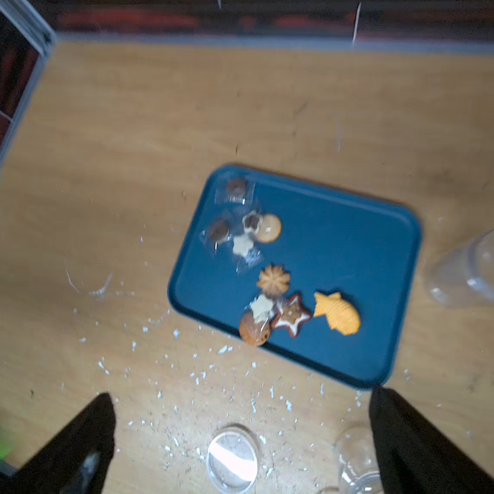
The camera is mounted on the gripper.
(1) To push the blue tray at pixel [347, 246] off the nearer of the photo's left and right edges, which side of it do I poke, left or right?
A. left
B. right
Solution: A
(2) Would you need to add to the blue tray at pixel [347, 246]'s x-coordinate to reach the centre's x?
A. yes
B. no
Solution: B
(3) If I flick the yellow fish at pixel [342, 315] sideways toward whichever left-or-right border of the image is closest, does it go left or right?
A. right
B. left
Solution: A
